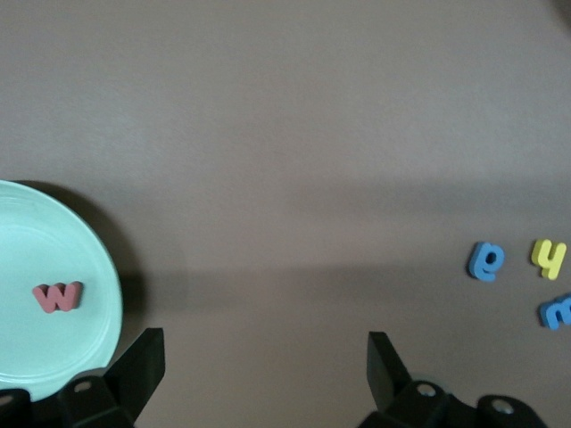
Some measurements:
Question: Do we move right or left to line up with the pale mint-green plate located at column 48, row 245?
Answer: left

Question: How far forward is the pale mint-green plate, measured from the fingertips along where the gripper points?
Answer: ~12.7 centimeters

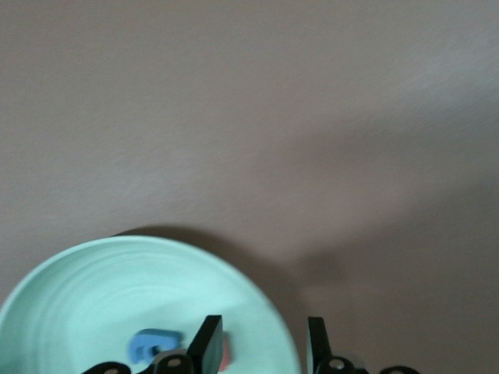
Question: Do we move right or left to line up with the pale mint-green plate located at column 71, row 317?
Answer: left

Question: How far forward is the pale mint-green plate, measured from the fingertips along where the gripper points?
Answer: ~6.9 centimeters

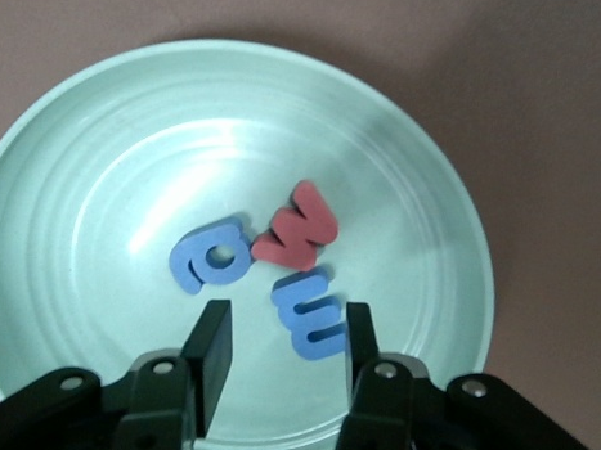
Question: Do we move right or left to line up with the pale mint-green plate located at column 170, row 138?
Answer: left

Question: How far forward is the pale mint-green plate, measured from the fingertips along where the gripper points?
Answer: ~3.6 centimeters

